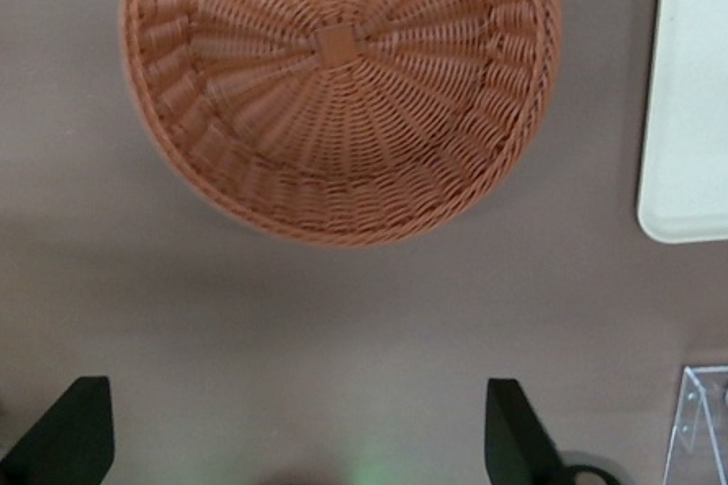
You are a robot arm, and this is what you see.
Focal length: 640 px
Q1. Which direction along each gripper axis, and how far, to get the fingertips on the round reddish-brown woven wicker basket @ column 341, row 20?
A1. Right by 0.7 centimetres, up by 11.9 centimetres and forward by 31.6 centimetres.

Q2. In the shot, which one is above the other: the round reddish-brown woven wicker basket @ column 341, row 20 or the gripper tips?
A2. The round reddish-brown woven wicker basket @ column 341, row 20.

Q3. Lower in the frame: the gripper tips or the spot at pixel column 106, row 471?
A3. The spot at pixel column 106, row 471.

